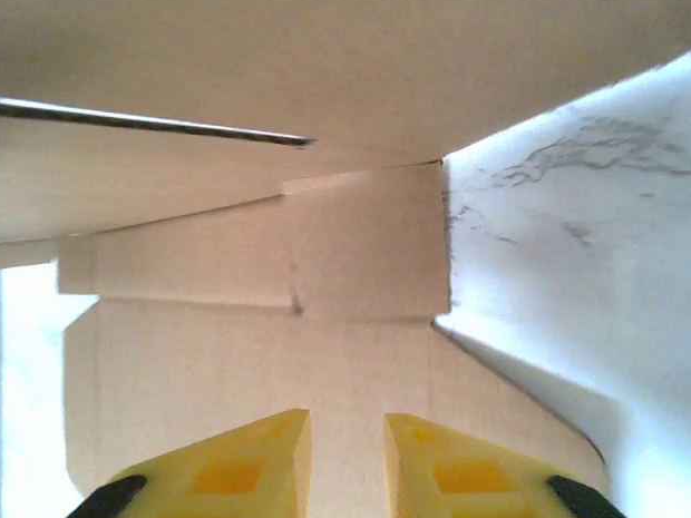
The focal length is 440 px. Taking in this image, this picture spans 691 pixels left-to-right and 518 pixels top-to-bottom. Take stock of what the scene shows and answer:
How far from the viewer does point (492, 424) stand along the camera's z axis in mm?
120

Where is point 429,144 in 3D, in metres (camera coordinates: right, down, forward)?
(0.022, -0.030, 0.115)

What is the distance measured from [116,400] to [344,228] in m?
0.235

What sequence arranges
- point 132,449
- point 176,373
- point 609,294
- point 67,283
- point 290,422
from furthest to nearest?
point 67,283 > point 132,449 > point 176,373 > point 609,294 > point 290,422

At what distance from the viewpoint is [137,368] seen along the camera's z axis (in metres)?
0.269

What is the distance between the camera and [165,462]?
6.7cm

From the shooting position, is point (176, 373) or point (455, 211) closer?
point (455, 211)

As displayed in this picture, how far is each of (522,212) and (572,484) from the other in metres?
0.071

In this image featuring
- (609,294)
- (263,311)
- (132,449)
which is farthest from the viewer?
(132,449)

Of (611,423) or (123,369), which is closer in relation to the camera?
(611,423)

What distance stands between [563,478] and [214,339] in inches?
6.97

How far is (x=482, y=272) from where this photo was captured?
0.403 feet

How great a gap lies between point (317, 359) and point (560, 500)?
115 mm

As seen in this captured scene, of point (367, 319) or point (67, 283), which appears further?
point (67, 283)

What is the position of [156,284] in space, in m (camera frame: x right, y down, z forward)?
(-0.109, 0.015, 0.253)

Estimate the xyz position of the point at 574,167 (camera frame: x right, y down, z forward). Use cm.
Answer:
(5.6, -2.2, 10.7)

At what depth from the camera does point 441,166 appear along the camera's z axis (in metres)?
0.132

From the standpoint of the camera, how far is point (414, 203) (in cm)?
13.5

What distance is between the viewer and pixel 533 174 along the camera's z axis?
0.114 meters

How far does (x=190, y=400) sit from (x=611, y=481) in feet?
0.630

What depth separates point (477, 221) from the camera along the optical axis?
12.4 cm

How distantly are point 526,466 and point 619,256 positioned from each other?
2.34 inches

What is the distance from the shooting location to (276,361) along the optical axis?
18.1 cm
